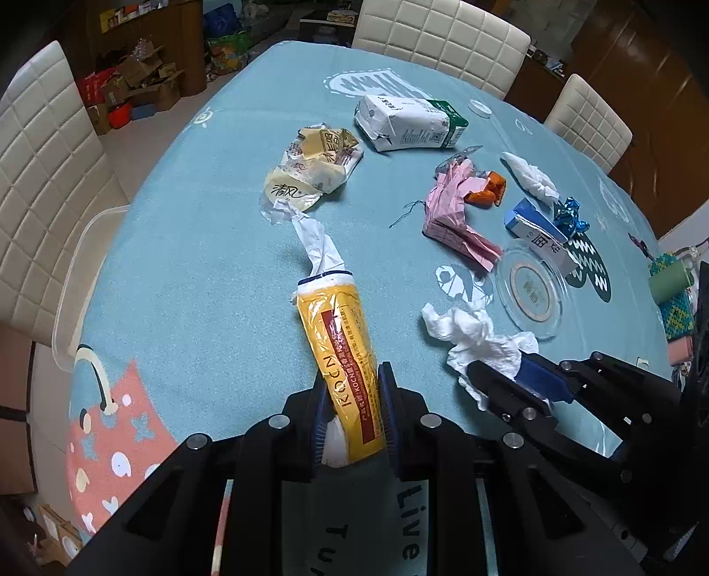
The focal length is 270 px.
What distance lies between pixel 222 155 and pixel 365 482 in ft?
0.852

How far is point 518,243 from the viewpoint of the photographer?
22.1 centimetres

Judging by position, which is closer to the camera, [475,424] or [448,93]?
[475,424]

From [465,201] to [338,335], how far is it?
0.614ft

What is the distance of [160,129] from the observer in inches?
45.96

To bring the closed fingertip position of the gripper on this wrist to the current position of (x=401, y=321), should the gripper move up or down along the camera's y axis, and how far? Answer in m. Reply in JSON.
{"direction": "up", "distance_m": 0.022}

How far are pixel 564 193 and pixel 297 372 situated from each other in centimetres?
44.4

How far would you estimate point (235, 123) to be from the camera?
20.7 centimetres

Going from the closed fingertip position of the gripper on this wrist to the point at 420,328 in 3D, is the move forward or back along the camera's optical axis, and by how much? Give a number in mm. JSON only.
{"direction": "forward", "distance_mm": 36}

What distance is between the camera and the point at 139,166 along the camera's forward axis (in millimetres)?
1038

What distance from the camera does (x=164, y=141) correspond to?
113.5cm

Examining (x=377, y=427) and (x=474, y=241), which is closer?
(x=377, y=427)

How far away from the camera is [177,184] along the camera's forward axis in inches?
6.64

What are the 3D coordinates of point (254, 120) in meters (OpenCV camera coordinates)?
(-0.100, -0.179, 0.213)

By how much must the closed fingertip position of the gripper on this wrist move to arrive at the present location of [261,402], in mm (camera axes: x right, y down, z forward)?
(-49, 19, 0)

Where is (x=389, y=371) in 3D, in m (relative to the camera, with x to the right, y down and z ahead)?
(0.015, 0.030, 0.114)

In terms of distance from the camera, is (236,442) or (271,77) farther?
(271,77)

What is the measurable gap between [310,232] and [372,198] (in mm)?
80

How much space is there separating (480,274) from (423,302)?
0.060 m

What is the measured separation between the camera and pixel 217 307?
144mm

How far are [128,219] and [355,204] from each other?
182mm

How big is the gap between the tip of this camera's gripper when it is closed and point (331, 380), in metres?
0.025

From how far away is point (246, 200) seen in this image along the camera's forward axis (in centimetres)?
17.5

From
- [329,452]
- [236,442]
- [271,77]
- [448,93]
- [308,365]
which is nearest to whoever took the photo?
[236,442]

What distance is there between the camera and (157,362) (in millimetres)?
123

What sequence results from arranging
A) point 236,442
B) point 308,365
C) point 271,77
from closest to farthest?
point 236,442, point 308,365, point 271,77

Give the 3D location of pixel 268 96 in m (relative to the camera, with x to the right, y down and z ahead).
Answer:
(-0.099, -0.233, 0.234)
